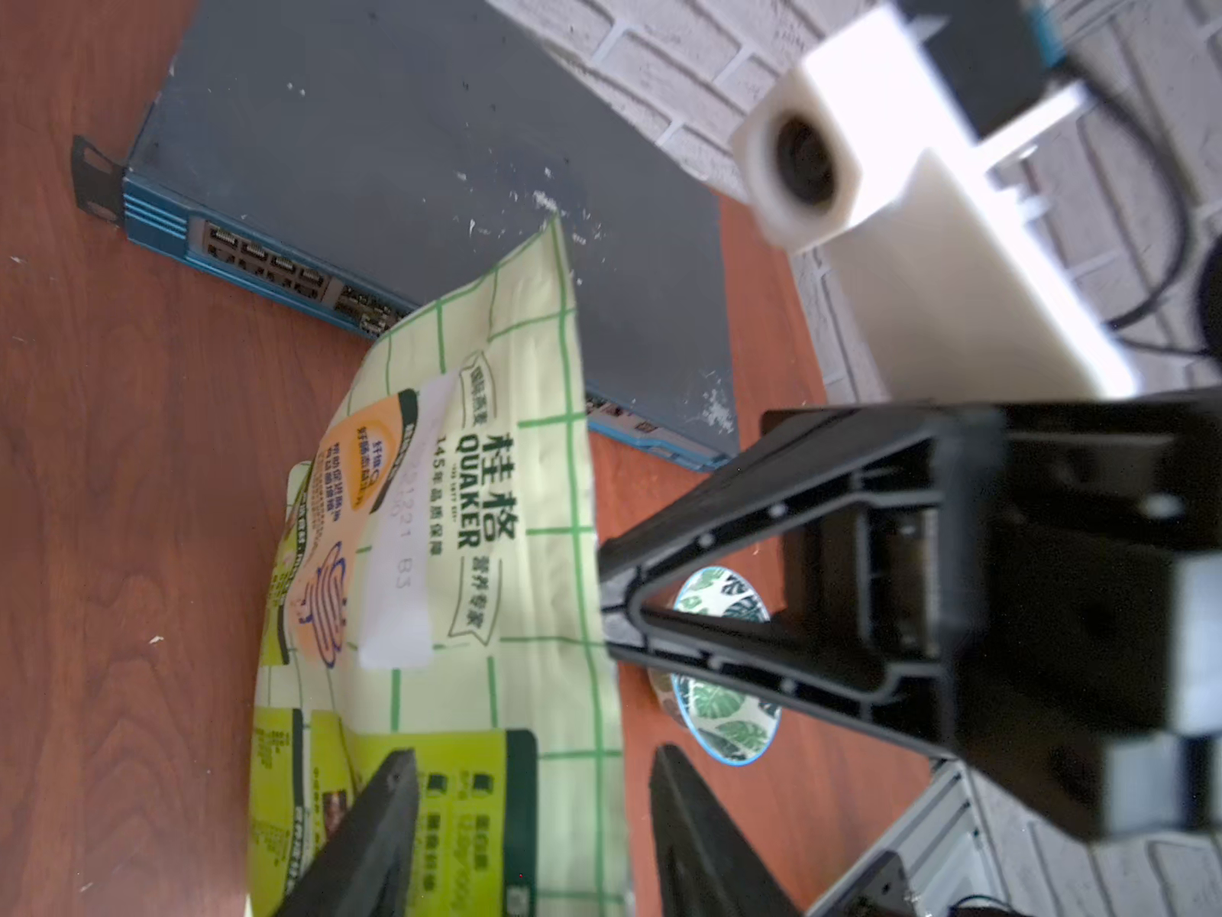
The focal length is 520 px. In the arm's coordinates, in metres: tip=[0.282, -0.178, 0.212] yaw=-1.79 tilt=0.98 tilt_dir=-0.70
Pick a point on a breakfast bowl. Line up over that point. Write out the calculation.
Breakfast bowl: at (728, 714)
Going straight down, the gripper lands at: (537, 764)
Offset right in the picture ≈ 0.287 m
Offset up in the picture ≈ -0.008 m, after correcting for the viewing angle (in raw pixels, the point is above the landing spot)
Picture right, in the arm's axes = (cos(yaw), sin(yaw)) = (cos(-1.79), sin(-1.79)) = (-0.217, -0.976)
Picture up, in the arm's axes = (-sin(yaw), cos(yaw)) = (0.976, -0.217)
Move = offset right · picture right + offset up · picture up = 0.287 · (-0.217, -0.976) + (-0.008) · (0.976, -0.217) = (-0.070, -0.278) m
New position = tip + move = (0.282, -0.178) + (-0.070, -0.278) = (0.212, -0.456) m
Length of the move = √((-0.070)² + (-0.278)²) = 0.287 m
Lined up already (within 0.02 m)? 0.287 ≥ 0.02, so no
